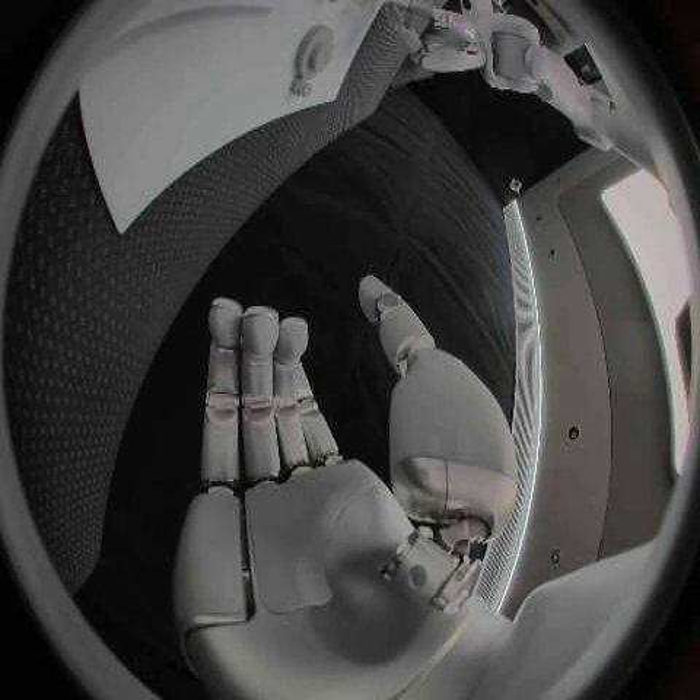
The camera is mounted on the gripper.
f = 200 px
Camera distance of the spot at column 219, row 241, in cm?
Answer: I'd say 24.3 cm.
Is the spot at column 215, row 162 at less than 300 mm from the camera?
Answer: yes
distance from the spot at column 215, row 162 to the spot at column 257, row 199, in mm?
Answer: About 148 mm apart.
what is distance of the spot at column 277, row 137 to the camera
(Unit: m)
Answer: Looks like 0.213 m.
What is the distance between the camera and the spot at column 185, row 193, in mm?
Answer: Looks like 130 mm.
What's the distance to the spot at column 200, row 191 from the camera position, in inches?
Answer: It's roughly 5.8 in from the lens.
